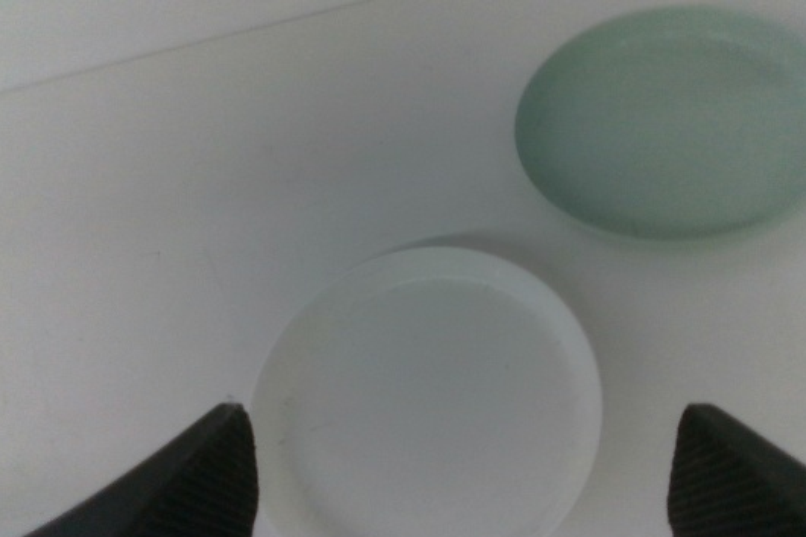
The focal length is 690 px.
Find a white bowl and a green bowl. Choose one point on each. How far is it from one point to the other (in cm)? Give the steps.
White bowl: pixel (429, 399), depth ≈ 36.5 cm
Green bowl: pixel (682, 117), depth ≈ 42.2 cm
Gap in the image plane ≈ 22.5 cm
Depth gap = 42.2 - 36.5 = 5.7 cm
Straight-line distance = √(gap in the image plane² + depth gap²) = √(22.5² + 5.7²) = 23.2 cm
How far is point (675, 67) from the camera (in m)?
0.443
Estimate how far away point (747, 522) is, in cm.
9.3
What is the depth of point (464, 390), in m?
0.363
